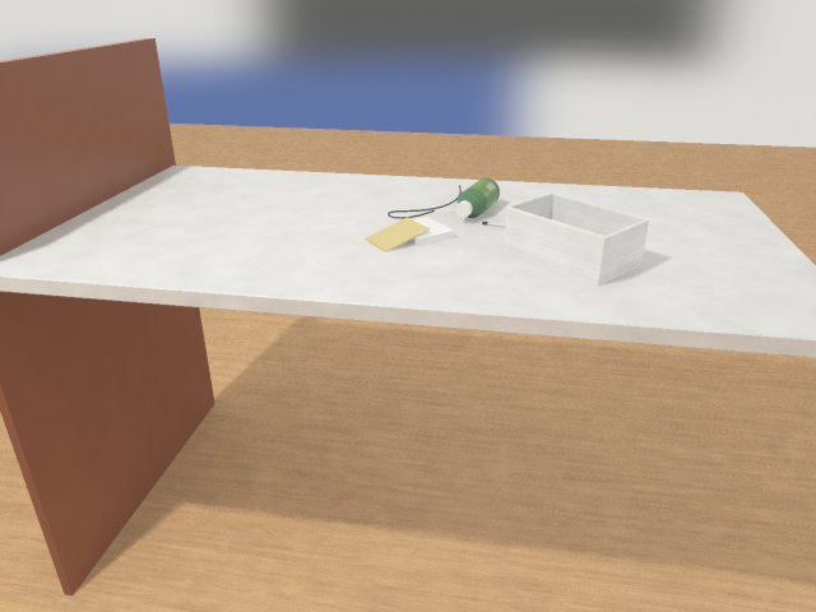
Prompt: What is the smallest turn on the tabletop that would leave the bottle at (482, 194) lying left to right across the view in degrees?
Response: 64 degrees.

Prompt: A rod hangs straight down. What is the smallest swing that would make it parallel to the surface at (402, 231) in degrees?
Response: 76 degrees.

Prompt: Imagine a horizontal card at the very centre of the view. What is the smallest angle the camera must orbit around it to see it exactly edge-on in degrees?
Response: 27 degrees.

